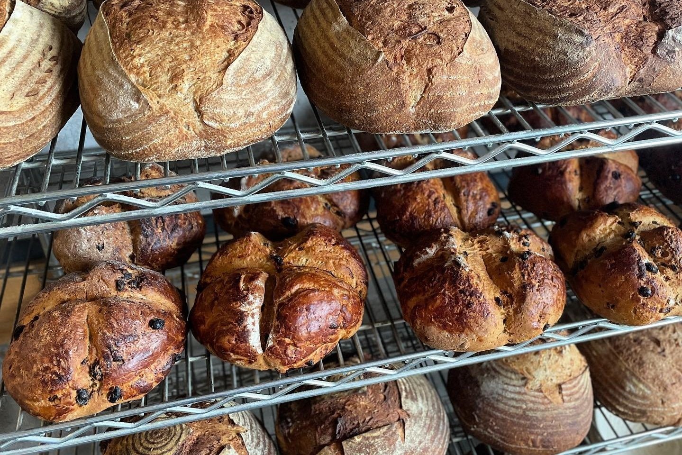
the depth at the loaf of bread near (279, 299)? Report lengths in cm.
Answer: Approximately 62.4 cm.
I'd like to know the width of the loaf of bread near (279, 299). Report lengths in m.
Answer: Approximately 0.175 m.
